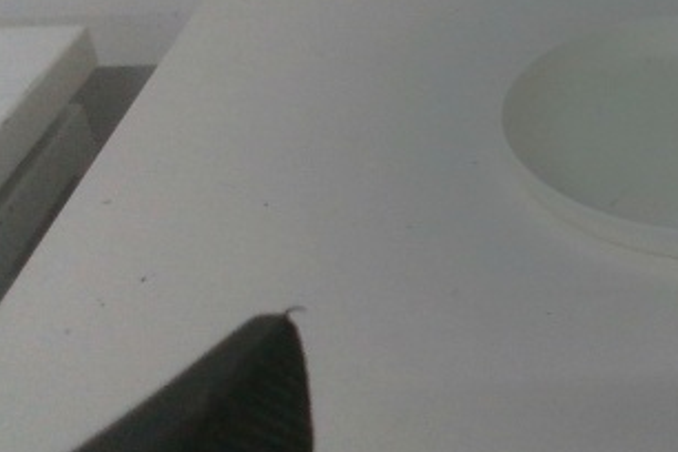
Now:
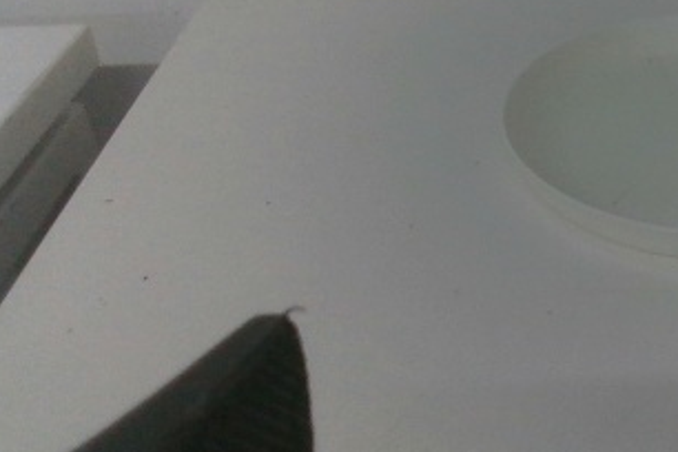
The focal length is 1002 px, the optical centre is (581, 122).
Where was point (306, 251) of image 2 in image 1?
[305, 252]
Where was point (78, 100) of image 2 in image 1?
[77, 101]
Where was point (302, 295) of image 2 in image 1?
[302, 296]
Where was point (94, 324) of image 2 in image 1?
[92, 325]
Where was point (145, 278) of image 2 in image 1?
[143, 278]
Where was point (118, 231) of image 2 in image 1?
[116, 232]
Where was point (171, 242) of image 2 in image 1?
[170, 243]
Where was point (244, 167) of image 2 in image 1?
[243, 167]
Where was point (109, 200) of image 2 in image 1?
[108, 201]
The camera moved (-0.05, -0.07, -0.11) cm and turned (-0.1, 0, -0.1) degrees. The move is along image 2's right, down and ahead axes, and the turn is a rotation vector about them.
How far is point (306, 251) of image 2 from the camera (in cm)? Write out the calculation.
Match in image 1: (305, 252)
Lens distortion: small
Corrected for the turn = (305, 252) rotated by (0.1, 0, 0.1) degrees = (305, 250)
Disparity in x = 305 - 306 = -1 px, too small to triangulate
Estimated depth ~ 39.3 cm
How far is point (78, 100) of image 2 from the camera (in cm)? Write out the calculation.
Match in image 1: (77, 101)
Lens distortion: small
Corrected for the turn = (77, 101) rotated by (0.1, 0, 0.1) degrees = (77, 98)
Disparity in y = 98 - 100 = -2 px, too small to triangulate
Estimated depth ~ 56.5 cm
